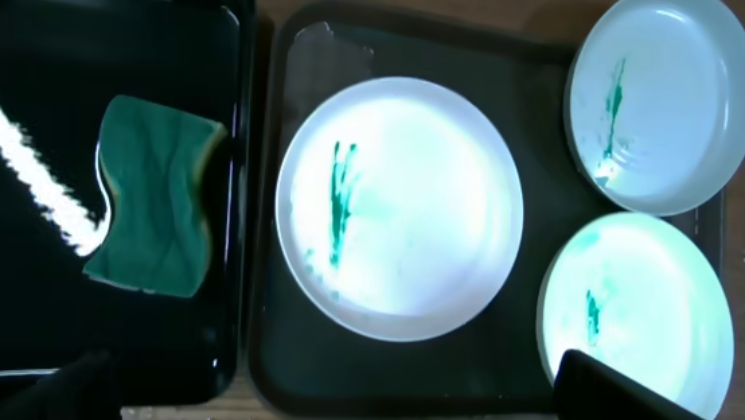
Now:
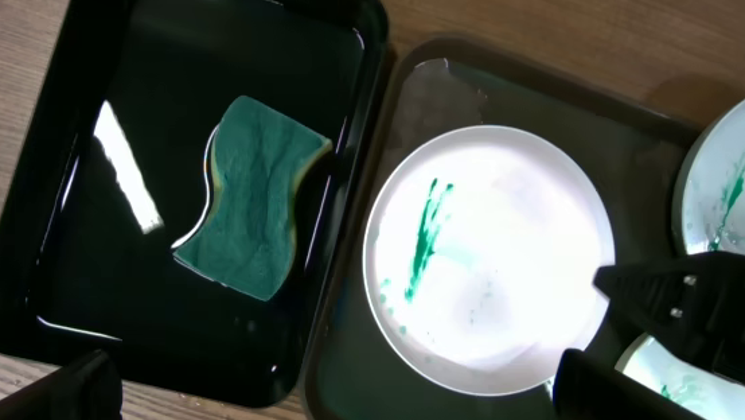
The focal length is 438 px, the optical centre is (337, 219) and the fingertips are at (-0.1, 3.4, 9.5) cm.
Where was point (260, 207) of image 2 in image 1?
[162, 205]
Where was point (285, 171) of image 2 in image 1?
[181, 164]
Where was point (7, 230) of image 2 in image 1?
out of view
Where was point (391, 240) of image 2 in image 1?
[306, 210]
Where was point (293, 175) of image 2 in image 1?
[191, 166]
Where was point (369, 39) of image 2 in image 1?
[241, 15]
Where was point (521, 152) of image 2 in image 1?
[413, 100]
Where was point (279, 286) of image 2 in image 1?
[201, 279]
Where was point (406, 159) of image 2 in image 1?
[301, 129]
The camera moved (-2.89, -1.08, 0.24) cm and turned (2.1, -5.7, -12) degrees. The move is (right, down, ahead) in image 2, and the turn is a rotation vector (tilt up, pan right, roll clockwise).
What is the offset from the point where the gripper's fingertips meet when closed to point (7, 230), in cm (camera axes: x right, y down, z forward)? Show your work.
In image 1: out of view, so can't triangulate
Estimated depth: about 24.5 cm
Right of the camera: about -18.7 cm
Down from the camera: about 0.7 cm
Offset = (right, down, depth) - fingertips = (-18.7, 0.7, 24.5) - (-0.1, 3.4, 9.5) = (-18.6, -2.7, 15.0) cm
Would the fingertips close on that exact spot? no
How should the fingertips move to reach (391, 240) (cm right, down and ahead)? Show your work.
In image 1: (306, 210)
Lens distortion: small
Without the rotation = (306, 210) rotated by (-2.1, 5.7, 12) degrees = (350, 224)
Disparity in x = 350 - 391 = -41 px
Pixels from centre = 350 - 337 = 13 px
Depth = (focal length * move right - pixels from centre * move ahead) / disparity = (438 * (-2.89) - 13 * 0.24) / (-41) = (-1265.82 - 3.12) / (-41) = -1268.94 / (-41) = 30.9 cm
Right of the camera = (x - centre x) * depth / focal length = (391 - 337) * 30.9 / 438 = 3.8 cm
Down from the camera = (y - centre y) * depth / focal length = (240 - 219) * 30.9 / 438 = 1.5 cm
Offset = (right, down, depth) - fingertips = (3.8, 1.5, 30.9) - (-0.1, 3.4, 9.5) = (3.9, -1.9, 21.4) cm
Would the fingertips close on that exact spot? no
